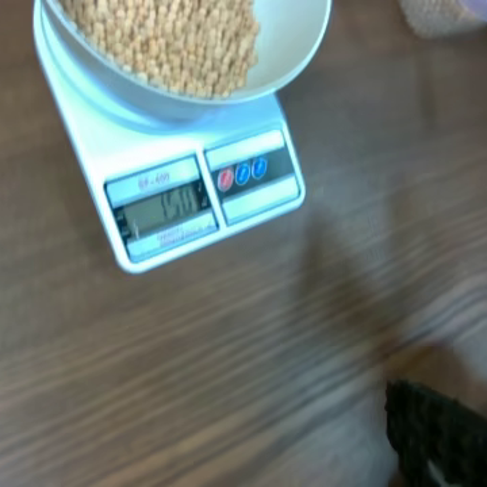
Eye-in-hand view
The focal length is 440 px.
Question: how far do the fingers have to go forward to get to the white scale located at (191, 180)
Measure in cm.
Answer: ~21.6 centimetres

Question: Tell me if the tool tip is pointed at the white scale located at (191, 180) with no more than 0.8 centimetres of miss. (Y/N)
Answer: N

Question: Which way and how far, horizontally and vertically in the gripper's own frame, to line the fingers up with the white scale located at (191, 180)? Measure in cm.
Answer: left 0.2 centimetres; down 2.0 centimetres

